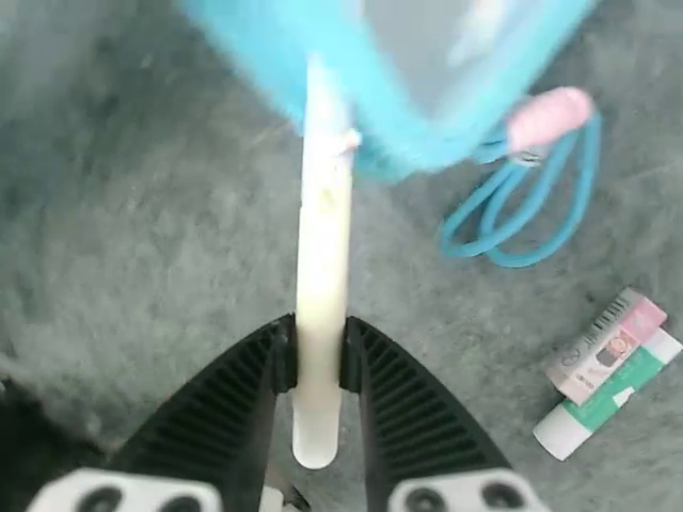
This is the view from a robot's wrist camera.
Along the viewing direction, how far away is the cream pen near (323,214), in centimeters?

About 12.1 cm

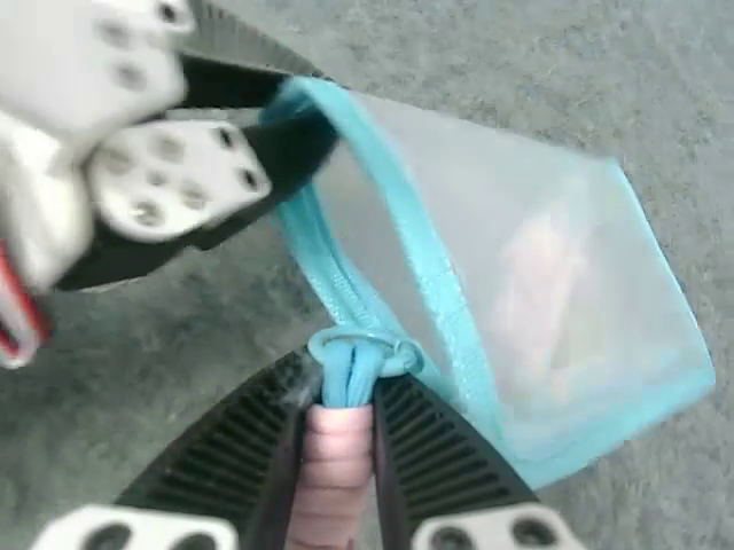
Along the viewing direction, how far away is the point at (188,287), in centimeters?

About 24.9 cm

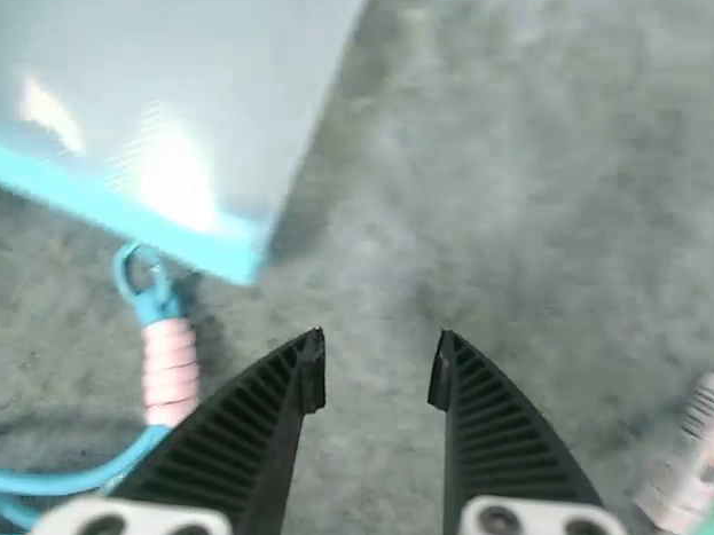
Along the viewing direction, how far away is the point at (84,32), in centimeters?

About 15.9 cm

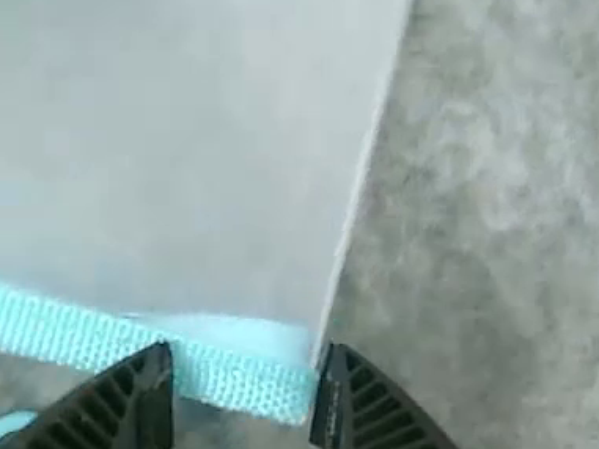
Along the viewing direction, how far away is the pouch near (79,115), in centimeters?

About 14.5 cm

